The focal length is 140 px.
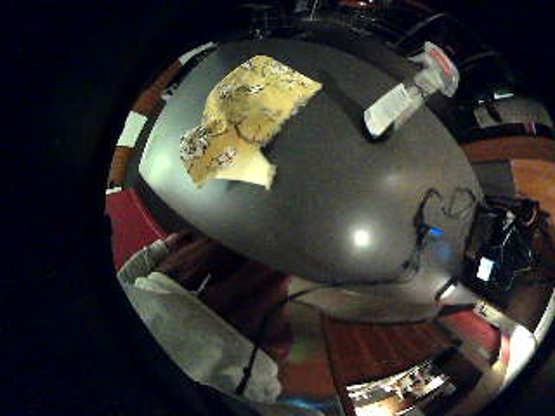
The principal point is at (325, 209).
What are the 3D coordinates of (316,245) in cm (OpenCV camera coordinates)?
(-1.9, 7.8, 30.4)

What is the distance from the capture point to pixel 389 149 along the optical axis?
0.309m

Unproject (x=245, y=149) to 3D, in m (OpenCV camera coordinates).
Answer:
(-0.155, -0.116, 0.232)

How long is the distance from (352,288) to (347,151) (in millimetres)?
340

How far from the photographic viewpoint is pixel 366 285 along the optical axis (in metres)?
0.324

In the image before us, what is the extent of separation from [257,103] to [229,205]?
0.233 m

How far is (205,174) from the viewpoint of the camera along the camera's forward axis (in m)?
0.196

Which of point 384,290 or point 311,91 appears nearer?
point 311,91

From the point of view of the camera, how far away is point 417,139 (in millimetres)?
318

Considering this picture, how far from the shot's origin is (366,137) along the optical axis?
0.298 meters

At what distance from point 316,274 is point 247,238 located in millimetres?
180

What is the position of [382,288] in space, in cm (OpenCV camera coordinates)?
(16.3, 22.5, 34.5)

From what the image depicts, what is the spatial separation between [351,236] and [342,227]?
2.9 centimetres

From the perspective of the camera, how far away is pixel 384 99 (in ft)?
0.614

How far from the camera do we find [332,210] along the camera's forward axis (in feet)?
0.989

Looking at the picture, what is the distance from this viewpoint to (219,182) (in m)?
0.263

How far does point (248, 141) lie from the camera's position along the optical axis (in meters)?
0.226

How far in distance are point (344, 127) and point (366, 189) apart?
0.154 metres

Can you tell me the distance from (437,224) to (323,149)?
1.311 feet
